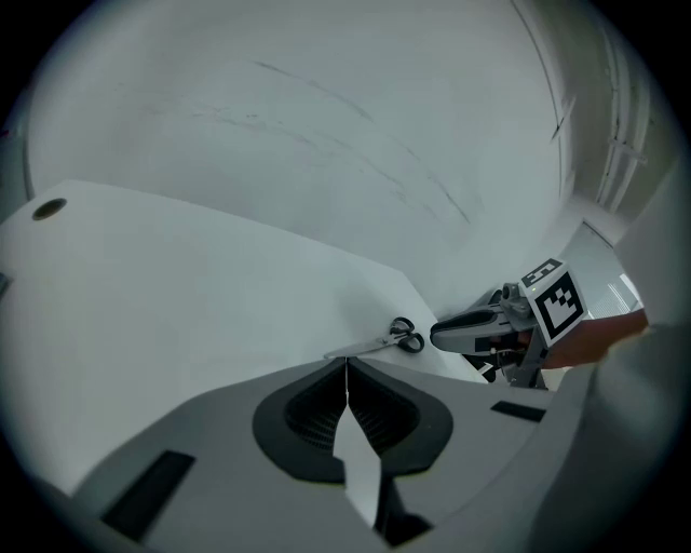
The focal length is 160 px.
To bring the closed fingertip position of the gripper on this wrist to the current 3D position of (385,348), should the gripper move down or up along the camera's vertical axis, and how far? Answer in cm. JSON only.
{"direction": "down", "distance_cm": 4.0}

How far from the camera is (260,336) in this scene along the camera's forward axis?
0.13 metres

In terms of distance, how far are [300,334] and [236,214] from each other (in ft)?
1.46

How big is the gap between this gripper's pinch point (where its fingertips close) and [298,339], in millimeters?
67

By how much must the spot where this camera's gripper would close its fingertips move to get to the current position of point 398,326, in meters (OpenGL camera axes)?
(0.076, -0.023, -0.133)

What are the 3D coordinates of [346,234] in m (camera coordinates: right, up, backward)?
(0.002, 0.153, -0.567)

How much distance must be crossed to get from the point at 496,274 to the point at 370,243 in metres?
1.43

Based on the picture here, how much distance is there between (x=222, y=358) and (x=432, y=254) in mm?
872

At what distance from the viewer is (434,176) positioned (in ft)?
1.62

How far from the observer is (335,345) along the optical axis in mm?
167

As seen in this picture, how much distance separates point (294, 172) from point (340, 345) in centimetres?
44.2

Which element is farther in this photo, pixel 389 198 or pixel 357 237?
pixel 357 237

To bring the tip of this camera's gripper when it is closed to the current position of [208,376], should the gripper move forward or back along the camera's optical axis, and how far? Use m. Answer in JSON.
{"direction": "back", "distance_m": 0.025}

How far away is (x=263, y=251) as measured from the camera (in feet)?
0.71

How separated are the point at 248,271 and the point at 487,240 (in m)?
1.23

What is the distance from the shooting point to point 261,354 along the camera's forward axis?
0.12m

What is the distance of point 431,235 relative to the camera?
2.241 feet

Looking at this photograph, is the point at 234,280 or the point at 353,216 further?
the point at 353,216

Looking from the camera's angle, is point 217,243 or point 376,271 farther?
point 376,271

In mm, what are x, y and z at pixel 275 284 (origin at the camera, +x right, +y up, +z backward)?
(-83, -8, -186)

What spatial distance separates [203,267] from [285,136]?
15.29 inches

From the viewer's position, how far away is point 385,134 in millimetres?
372

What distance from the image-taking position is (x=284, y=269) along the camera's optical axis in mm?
214

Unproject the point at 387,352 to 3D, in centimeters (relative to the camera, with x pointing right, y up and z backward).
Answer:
(5.4, -9.8, -19.8)

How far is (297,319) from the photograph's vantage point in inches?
6.58

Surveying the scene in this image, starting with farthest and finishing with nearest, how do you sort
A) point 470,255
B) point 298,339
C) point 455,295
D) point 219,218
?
point 455,295 > point 470,255 > point 219,218 > point 298,339

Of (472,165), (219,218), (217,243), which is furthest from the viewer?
(472,165)
